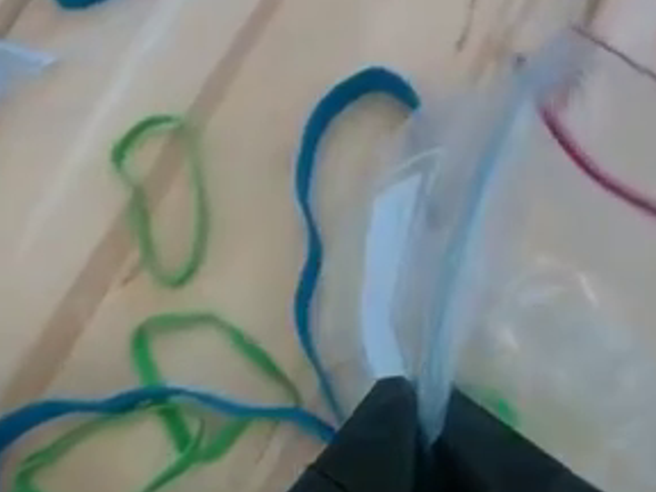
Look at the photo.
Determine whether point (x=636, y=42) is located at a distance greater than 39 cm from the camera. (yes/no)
No
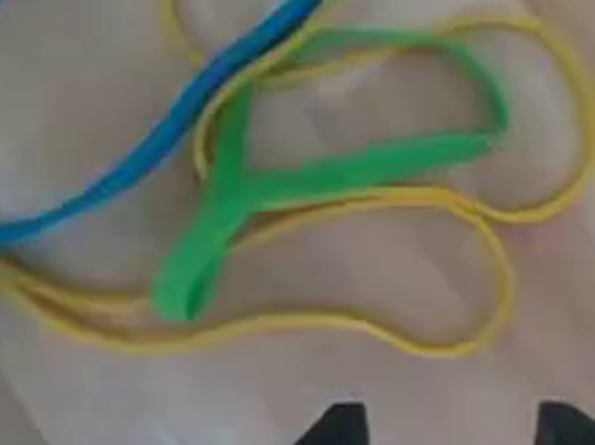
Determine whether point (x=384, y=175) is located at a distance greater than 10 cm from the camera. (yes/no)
Yes
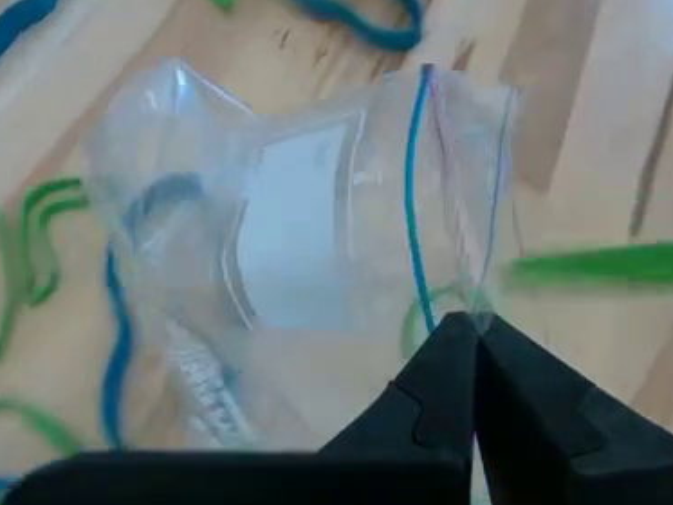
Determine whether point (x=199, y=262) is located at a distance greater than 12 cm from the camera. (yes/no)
Yes
